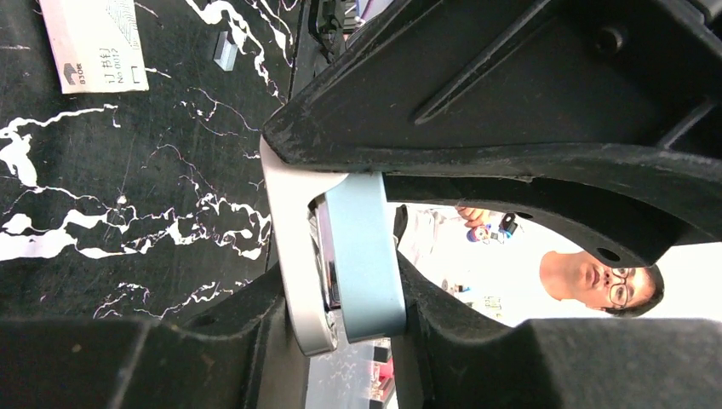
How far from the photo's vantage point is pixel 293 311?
88 millimetres

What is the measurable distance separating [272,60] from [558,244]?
1287mm

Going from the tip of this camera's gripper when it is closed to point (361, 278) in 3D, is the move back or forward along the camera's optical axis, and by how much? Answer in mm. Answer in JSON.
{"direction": "back", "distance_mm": 60}

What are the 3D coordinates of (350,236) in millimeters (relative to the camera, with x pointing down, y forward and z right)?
(7, 91, -1)

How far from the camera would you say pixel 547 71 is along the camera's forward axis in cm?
8.5

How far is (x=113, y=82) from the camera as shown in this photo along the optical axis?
0.14 metres

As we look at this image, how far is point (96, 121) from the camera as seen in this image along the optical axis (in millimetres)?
160

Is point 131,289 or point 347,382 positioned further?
point 347,382

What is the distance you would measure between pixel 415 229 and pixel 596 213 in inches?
39.85

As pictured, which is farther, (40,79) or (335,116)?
(40,79)

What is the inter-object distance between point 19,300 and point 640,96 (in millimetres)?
206

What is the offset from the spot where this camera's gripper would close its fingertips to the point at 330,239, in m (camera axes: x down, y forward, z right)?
(-0.010, -0.056, -0.004)

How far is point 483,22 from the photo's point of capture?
0.09 metres

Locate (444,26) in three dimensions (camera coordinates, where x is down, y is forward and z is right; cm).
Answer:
(-4.3, 8.8, 2.2)

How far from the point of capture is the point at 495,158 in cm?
8.0

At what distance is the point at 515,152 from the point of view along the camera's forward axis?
0.08m

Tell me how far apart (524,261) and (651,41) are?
1.34 metres

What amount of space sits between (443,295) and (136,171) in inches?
6.38

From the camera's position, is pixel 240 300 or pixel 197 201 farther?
pixel 197 201

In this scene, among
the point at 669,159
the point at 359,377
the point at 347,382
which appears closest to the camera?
the point at 669,159

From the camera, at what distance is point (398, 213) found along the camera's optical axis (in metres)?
0.99

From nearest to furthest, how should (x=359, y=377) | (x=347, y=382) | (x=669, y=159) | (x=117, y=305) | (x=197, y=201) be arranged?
(x=669, y=159) → (x=117, y=305) → (x=197, y=201) → (x=347, y=382) → (x=359, y=377)

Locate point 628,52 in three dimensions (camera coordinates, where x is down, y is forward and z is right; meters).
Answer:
(-0.034, 0.080, 0.061)

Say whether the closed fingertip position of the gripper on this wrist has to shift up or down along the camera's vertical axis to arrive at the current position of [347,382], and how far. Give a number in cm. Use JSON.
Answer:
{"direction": "down", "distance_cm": 26.0}

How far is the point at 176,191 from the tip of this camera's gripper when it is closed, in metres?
0.12

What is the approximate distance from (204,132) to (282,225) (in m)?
0.16

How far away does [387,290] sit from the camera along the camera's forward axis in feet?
0.29
